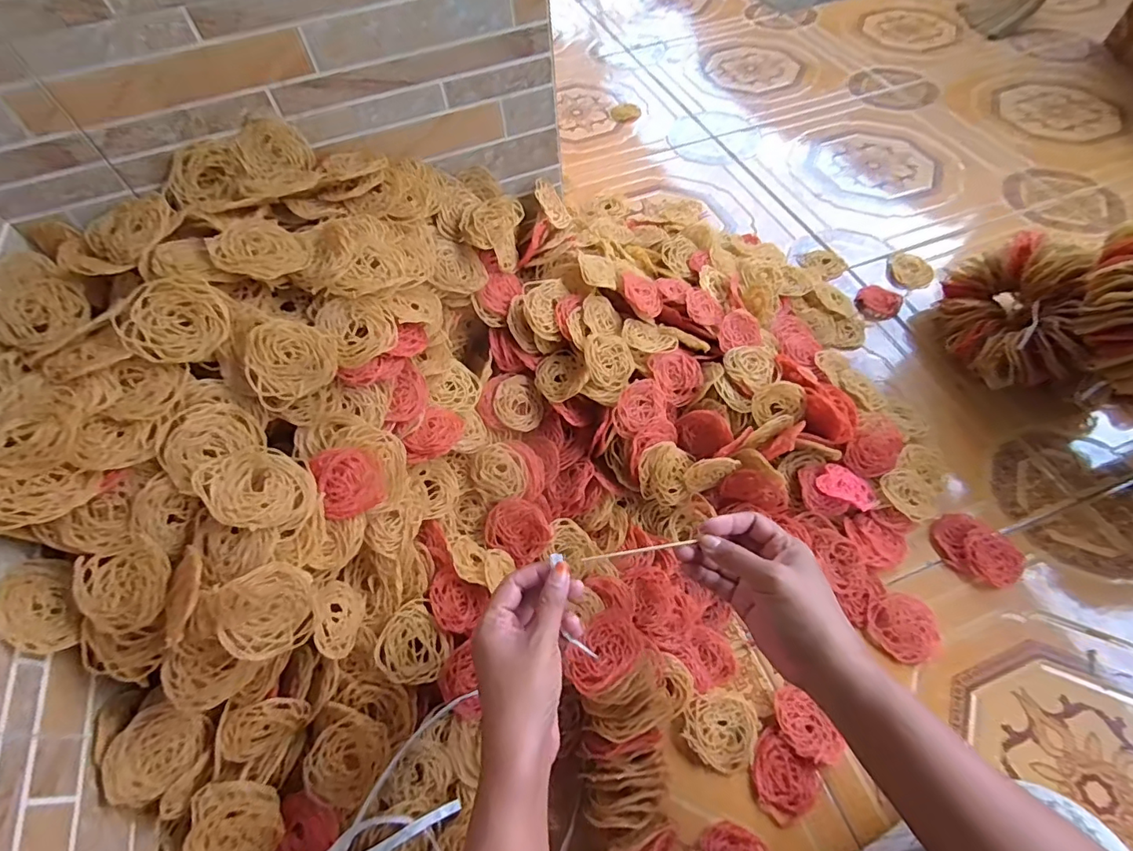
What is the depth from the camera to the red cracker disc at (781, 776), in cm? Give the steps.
Edge pixels: (755, 748), (813, 806)
True size across the view ≈ 6.9 cm
Size in pixels = √((813 - 755)² + (806 - 748)²) = 82 px
Focal length ≈ 520 px
Depth = focal length × true size / size in pixels = 520 × 6.9 / 82 = 43.8 cm
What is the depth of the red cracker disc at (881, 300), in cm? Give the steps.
Edge pixels: (854, 302), (903, 302)
True size across the view ≈ 6.8 cm
Size in pixels = 903 - 854 = 49 px
Depth = focal length × true size / size in pixels = 520 × 6.8 / 49 = 72.2 cm
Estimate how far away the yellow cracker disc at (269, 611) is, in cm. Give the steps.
Edge pixels: (211, 613), (312, 612)
True size across the view ≈ 6.7 cm
Size in pixels = √((312 - 211)² + (613 - 612)²) = 101 px
Depth = focal length × true size / size in pixels = 520 × 6.7 / 101 = 34.5 cm
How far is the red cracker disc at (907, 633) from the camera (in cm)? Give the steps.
Edge pixels: (864, 630), (939, 630)
True size across the view ≈ 7.1 cm
Size in pixels = 939 - 864 = 75 px
Depth = focal length × true size / size in pixels = 520 × 7.1 / 75 = 49.2 cm
